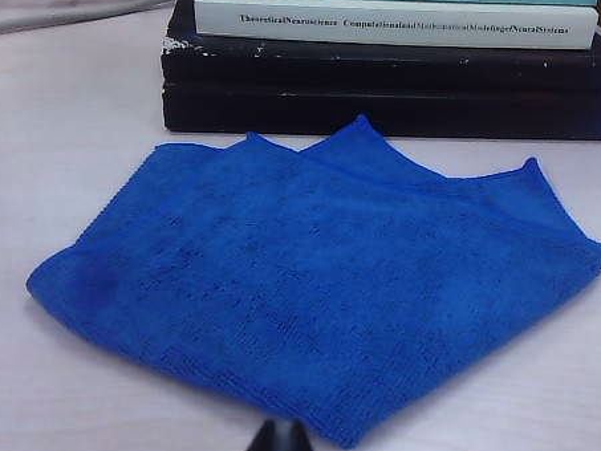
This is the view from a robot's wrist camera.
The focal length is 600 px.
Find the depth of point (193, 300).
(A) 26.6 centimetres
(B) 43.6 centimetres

(A)

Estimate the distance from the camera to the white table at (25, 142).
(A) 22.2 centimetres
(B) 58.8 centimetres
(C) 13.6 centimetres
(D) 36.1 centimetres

(D)

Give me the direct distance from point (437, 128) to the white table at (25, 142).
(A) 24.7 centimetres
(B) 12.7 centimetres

(A)

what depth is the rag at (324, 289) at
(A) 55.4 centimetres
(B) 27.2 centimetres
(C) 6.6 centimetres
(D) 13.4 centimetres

(B)

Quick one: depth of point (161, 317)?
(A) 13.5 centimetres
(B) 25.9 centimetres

(B)

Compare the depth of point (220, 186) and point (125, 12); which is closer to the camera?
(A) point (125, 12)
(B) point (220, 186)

(B)

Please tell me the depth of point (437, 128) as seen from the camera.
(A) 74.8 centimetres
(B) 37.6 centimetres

(B)

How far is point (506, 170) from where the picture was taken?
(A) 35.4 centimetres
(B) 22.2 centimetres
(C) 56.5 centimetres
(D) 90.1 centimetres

(A)

